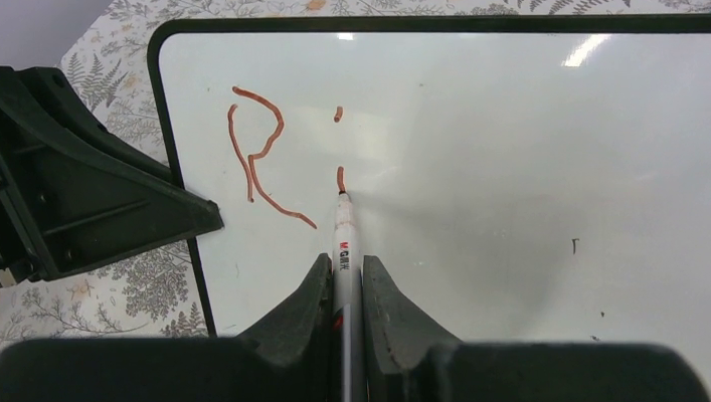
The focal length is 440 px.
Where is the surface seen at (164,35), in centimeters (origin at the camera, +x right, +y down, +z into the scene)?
(-8.4, -7.3, 19.2)

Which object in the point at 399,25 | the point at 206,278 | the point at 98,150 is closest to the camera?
the point at 399,25

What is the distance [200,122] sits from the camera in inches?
7.98

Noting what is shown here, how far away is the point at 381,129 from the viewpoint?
0.591 feet

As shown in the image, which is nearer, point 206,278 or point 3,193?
point 3,193

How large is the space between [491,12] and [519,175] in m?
0.30

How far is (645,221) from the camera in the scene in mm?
173

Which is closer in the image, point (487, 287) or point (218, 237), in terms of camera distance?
point (487, 287)

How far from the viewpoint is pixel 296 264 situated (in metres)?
0.22

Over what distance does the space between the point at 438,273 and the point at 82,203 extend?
176mm

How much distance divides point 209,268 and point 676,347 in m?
0.23

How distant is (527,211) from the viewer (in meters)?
0.18

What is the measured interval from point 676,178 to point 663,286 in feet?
0.16

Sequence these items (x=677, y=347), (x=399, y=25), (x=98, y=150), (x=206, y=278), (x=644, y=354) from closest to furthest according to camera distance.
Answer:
(x=644, y=354) < (x=399, y=25) < (x=677, y=347) < (x=98, y=150) < (x=206, y=278)

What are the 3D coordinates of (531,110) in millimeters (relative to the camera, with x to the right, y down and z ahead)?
(66, -34, 165)

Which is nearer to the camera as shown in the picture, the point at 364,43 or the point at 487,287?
the point at 364,43

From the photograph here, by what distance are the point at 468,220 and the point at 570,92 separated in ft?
0.21

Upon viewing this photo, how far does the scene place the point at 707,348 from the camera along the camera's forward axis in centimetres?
18.5

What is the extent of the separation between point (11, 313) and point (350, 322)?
0.39 m

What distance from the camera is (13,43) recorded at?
0.51 meters

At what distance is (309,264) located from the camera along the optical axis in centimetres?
21.7

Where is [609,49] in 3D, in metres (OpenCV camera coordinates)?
(0.086, -0.051, 0.148)

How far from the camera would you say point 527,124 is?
6.59 inches
